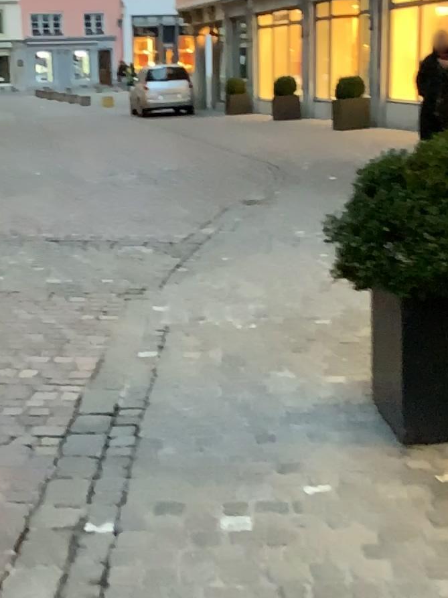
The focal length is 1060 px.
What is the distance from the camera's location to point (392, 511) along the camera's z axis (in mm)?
3057

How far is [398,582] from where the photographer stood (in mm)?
2643

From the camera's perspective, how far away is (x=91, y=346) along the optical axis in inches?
193

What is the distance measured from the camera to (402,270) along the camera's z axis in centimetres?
338

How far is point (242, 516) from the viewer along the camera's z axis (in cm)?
306

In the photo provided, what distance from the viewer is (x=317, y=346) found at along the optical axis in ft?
15.8

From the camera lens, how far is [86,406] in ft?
13.3

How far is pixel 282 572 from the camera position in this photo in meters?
2.72
